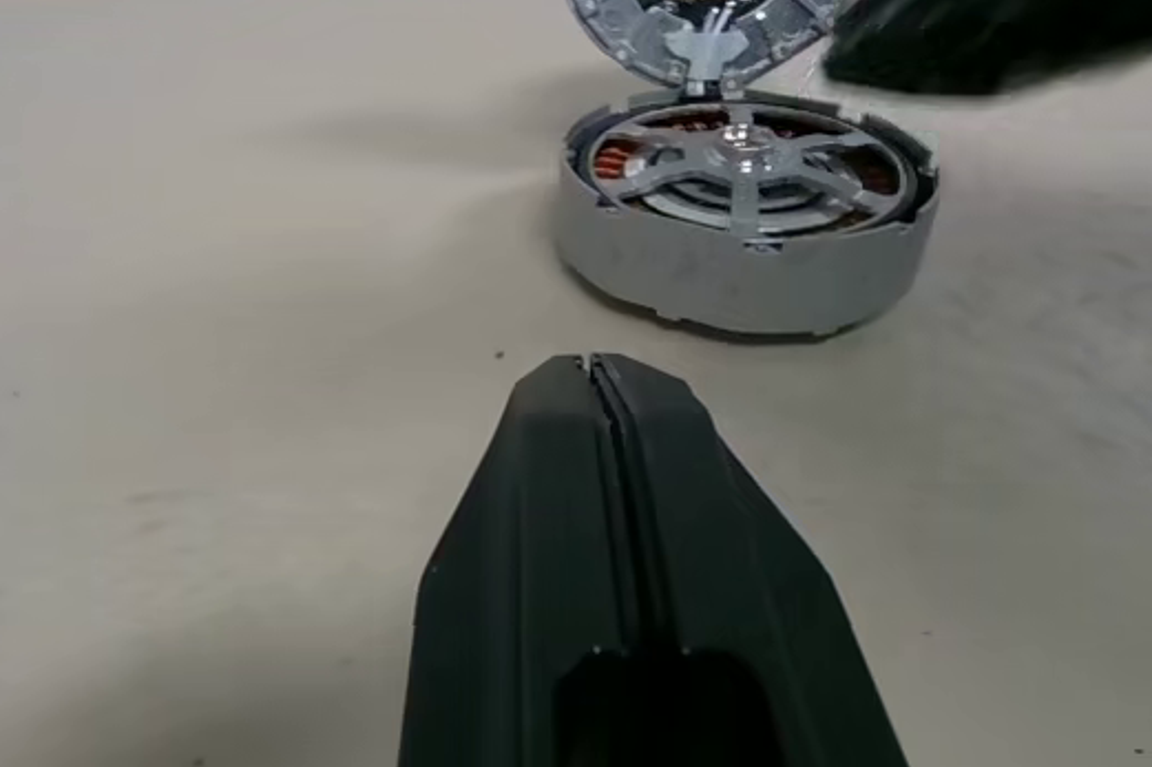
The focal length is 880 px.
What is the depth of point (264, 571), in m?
0.152
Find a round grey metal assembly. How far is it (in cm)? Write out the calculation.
Position in the image: (763, 213)
Opposite edges: (560, 182), (924, 242)
Span in the image = sqrt((924 - 560)**2 + (242 - 182)**2) = 369 px
Physical span ~ 8.9 cm
Depth = focal length * physical span / span in the image = 880 * 8.9 / 369 = 21.2 cm
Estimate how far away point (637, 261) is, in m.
0.208
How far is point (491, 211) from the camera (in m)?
0.268
